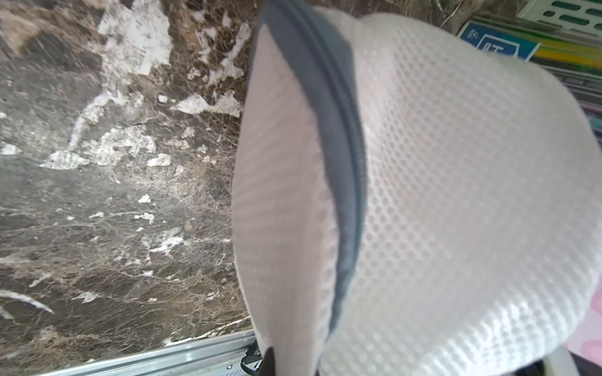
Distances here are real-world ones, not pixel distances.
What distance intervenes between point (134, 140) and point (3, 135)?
0.057 meters

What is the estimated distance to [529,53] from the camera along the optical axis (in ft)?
0.848

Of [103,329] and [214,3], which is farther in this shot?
[103,329]

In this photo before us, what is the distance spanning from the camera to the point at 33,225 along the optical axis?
0.522 ft

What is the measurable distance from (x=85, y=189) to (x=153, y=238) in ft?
0.209

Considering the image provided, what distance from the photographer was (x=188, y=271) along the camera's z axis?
25.9 cm

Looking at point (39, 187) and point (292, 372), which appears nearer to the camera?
point (292, 372)

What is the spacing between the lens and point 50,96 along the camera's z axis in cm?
13.4

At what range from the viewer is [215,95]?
18.3 cm

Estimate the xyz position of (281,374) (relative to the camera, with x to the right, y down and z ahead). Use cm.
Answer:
(-0.5, 4.6, 7.0)

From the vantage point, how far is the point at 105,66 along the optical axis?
0.463 ft

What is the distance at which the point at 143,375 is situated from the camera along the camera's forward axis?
1.025 feet

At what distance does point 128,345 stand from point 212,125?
0.773ft

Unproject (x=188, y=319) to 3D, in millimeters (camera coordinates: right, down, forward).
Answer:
(-129, 141, 304)

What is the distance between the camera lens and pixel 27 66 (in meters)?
0.124

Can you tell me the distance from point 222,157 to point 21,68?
0.377ft

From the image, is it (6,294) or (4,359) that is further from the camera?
(4,359)
